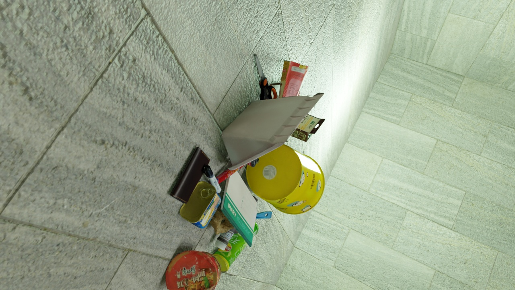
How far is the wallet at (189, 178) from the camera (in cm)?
84.6
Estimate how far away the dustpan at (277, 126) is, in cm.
94.2
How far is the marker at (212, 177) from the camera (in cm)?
91.9
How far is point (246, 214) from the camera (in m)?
1.23
